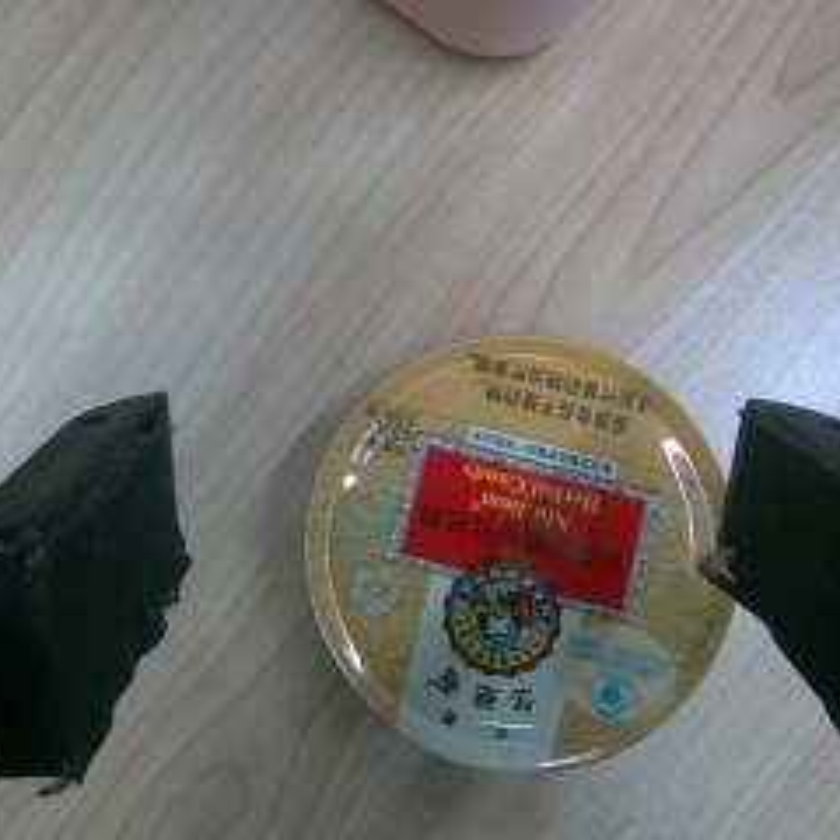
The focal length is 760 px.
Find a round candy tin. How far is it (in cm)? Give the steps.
Location: (523, 614)
Opposite edges: (519, 337), (519, 768)
Size in the image = 768 - 337 = 431 px
Physical size ≈ 6.8 cm
Distance = focal length × physical size / size in the image = 760 × 6.8 / 431 = 12.0 cm
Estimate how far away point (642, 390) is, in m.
0.12
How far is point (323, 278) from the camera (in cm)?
15.2
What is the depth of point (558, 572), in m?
0.12
